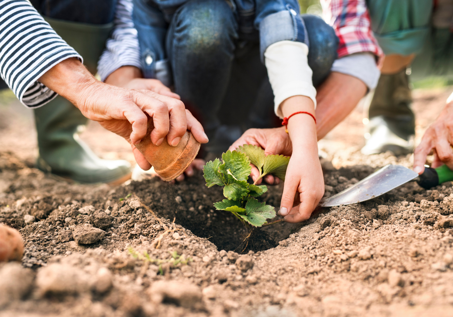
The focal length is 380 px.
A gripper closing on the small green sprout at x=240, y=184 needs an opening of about 108 mm.
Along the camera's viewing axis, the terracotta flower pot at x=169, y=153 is 519 mm out.
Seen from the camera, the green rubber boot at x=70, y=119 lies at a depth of 874 mm.
